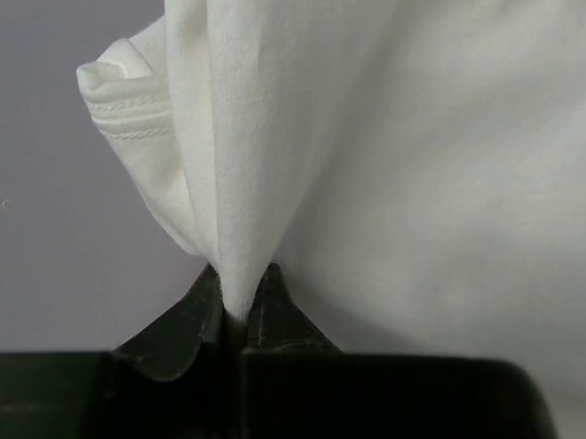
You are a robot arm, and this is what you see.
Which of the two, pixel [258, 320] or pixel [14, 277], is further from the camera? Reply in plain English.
Of pixel [258, 320] and pixel [14, 277], the one with the larger depth is pixel [14, 277].
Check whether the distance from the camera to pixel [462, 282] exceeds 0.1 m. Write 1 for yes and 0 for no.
1
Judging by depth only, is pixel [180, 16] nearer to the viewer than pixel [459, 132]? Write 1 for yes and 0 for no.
1
